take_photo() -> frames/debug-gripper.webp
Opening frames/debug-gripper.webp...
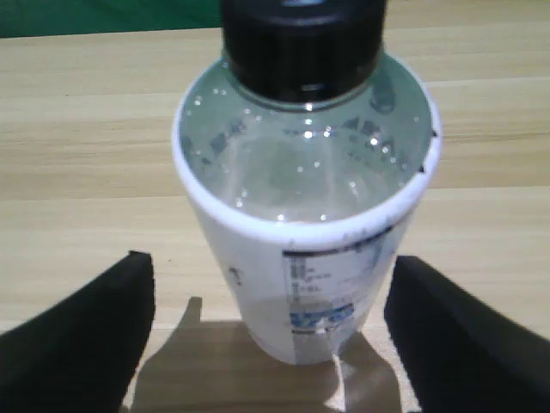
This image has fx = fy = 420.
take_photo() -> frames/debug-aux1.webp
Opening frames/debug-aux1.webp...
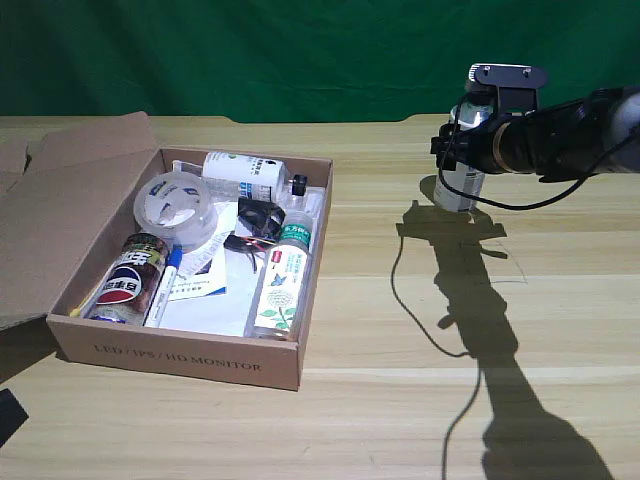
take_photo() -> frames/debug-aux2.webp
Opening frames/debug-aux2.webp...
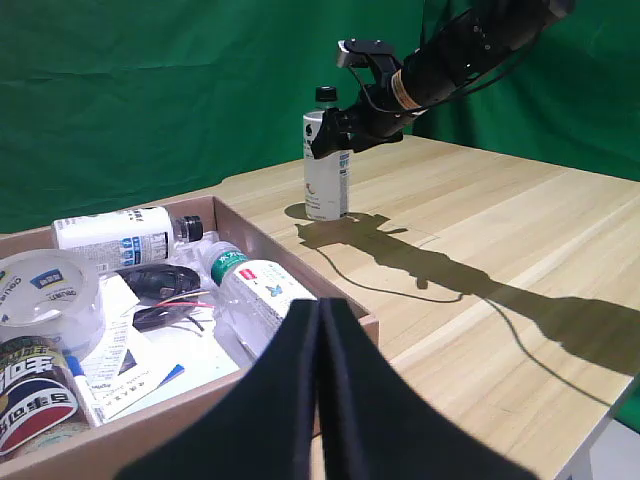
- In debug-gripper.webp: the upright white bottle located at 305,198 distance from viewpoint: 0.085 meters.
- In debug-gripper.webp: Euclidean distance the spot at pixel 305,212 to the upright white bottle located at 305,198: 0.003 meters.
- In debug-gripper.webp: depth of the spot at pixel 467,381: 0.080 meters.
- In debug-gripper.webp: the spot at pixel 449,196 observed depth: 0.259 meters.
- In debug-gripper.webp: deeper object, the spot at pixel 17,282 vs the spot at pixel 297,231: The spot at pixel 17,282.
